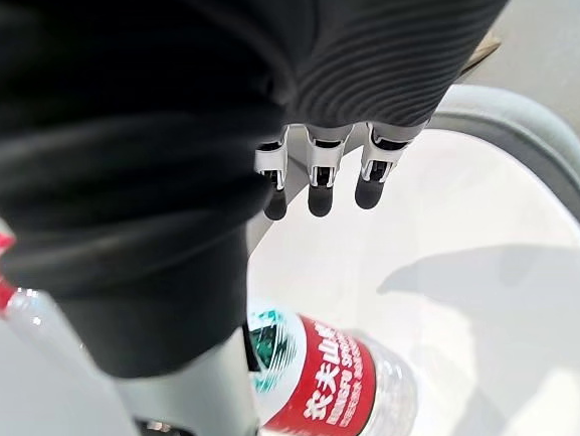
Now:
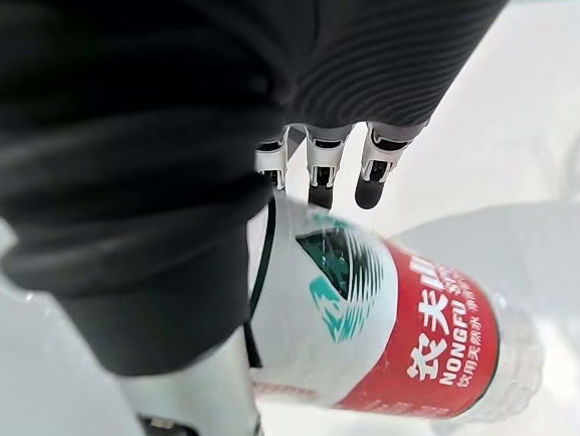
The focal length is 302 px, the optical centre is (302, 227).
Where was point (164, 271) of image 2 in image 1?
on the gripper
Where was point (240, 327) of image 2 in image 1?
on the gripper
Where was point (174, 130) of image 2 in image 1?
on the gripper
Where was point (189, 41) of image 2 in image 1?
on the gripper
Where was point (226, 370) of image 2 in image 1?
on the gripper
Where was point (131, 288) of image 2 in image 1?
on the gripper
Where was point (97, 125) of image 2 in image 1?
on the gripper
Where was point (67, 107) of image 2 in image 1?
on the gripper
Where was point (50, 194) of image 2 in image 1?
on the gripper
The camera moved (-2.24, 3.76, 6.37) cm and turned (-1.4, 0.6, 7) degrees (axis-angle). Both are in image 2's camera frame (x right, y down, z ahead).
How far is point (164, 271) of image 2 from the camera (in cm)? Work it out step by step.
Match in image 1: it moves with the camera, so can't triangulate
Depth ≈ 5.1 cm
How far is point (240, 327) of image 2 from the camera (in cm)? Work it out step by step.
Match in image 1: it moves with the camera, so can't triangulate
Depth ≈ 7.0 cm
